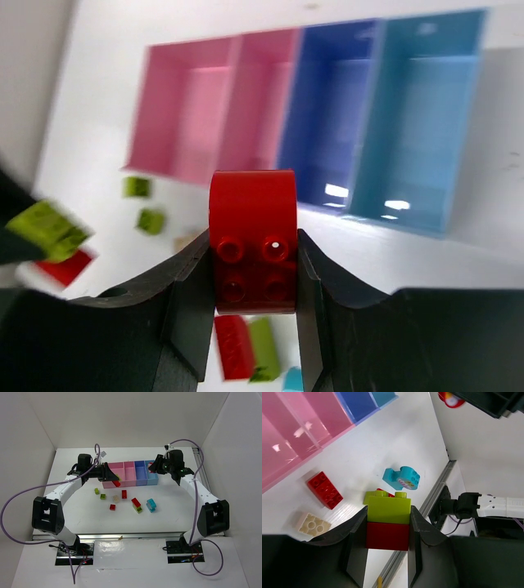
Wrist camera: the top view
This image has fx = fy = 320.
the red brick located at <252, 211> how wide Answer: around 3.2 cm
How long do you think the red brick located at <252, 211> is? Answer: around 5.6 cm
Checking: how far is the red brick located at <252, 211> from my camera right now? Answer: around 11.6 cm
